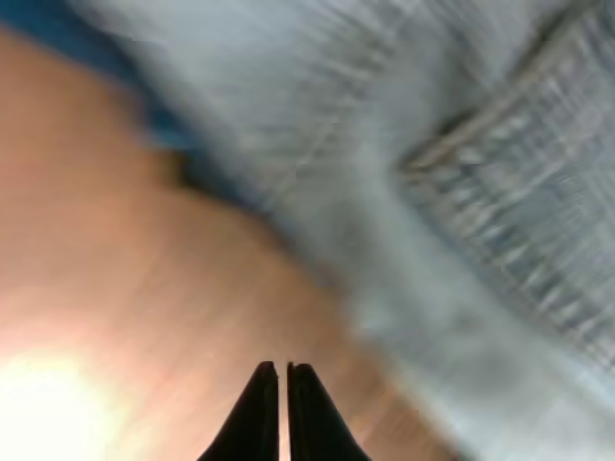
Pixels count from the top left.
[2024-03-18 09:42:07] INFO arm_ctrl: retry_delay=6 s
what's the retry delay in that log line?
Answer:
6 s
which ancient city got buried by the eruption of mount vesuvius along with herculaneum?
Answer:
it was pompeii, buried in 79 ad.
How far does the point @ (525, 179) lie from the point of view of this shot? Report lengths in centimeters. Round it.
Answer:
10 cm
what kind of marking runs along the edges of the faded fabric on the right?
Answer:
there are lines of seam stitching with a worn, mottled look along them.
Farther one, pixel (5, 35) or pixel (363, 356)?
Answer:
pixel (363, 356)
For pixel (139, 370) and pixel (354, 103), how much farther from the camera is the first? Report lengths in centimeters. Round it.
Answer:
8 cm
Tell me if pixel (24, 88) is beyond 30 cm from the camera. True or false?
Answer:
false
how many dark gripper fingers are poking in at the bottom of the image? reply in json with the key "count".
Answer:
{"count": 2}
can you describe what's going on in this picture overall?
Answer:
it's a blurry close-up of some faded grey-blue fabric that looks like denim, with visible seams, lying on a brownish surface. a darker blue piece shows near the top left and there's a bright glare in the bottom left. the dark tips of a gripper poke in at the bottom edge.
